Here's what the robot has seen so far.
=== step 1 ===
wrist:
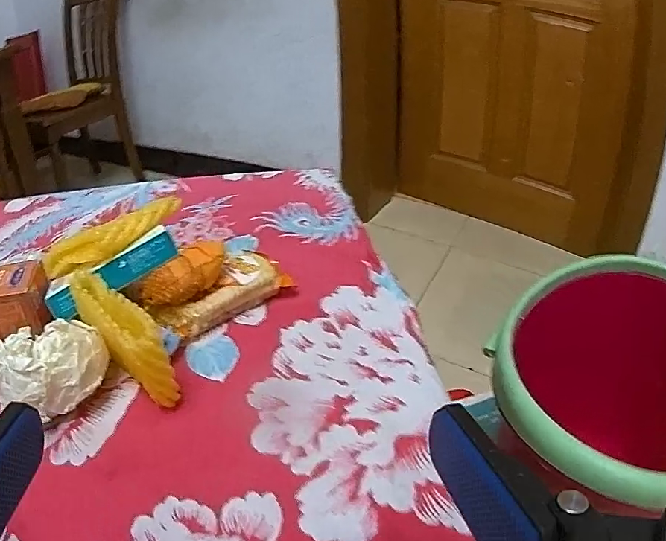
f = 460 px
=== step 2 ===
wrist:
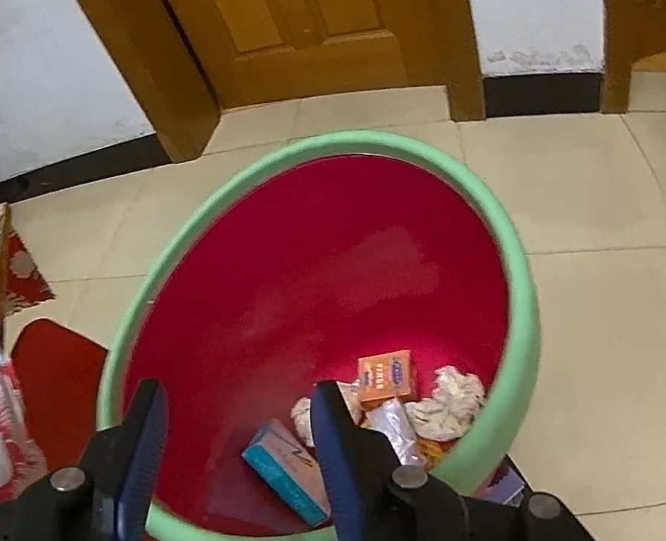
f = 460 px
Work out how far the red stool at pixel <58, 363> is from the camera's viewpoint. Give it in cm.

Looks like 36.7cm.

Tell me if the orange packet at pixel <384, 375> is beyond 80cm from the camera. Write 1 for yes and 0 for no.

0

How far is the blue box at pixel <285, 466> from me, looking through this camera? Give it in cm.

Close to 34.3cm.

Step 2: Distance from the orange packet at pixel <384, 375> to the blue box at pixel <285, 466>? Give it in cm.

Best guess: 12.0cm.

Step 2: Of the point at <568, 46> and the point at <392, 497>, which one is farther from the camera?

The point at <568, 46> lies farther out.

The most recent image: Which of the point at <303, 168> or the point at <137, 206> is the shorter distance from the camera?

The point at <303, 168> is nearer the lens.

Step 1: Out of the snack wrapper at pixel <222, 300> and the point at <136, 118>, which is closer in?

I'd say the snack wrapper at pixel <222, 300>.

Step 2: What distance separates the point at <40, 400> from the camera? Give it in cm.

It's 32.5cm away.

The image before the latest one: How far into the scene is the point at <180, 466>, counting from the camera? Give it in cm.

The point at <180, 466> sits about 20.0cm away.

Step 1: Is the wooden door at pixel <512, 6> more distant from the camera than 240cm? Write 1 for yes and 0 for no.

0

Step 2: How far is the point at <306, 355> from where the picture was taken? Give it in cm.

That's 41.9cm.

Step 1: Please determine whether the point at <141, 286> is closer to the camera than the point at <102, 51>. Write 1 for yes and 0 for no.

1

